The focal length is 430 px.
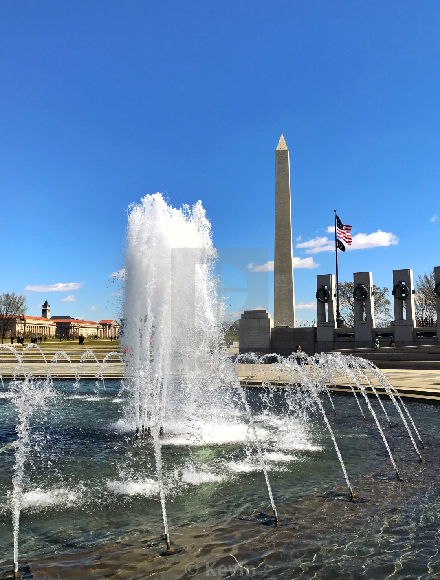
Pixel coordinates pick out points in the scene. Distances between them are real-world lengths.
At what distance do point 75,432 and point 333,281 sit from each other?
2239 centimetres

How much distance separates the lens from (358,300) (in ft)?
87.1

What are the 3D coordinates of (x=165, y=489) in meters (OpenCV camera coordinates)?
(-0.68, 2.51, 5.37)

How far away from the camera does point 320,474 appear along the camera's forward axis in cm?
589

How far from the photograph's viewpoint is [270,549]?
12.6 feet

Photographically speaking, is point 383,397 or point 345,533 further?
point 383,397

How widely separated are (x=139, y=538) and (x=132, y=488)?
1.38 m

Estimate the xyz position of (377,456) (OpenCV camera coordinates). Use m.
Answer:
(2.48, 2.62, 6.73)

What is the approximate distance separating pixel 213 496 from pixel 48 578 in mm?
2162

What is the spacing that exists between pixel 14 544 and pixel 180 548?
4.79 feet

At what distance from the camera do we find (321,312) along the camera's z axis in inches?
1082

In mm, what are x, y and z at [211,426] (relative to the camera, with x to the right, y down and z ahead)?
(-164, 2788, 8711)

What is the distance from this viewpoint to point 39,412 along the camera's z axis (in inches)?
429

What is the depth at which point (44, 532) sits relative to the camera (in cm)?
428

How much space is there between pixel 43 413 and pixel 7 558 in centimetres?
744

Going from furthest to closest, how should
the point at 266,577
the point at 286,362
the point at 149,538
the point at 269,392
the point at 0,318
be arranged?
the point at 0,318 → the point at 286,362 → the point at 269,392 → the point at 149,538 → the point at 266,577

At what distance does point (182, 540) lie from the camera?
399cm

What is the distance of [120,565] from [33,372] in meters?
18.4

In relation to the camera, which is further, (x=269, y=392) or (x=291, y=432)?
(x=269, y=392)

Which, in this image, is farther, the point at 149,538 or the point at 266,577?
the point at 149,538

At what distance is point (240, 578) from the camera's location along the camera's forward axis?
133 inches

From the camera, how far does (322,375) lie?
50.4 feet

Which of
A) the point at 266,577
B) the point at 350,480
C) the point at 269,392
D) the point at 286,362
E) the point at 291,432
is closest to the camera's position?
the point at 266,577
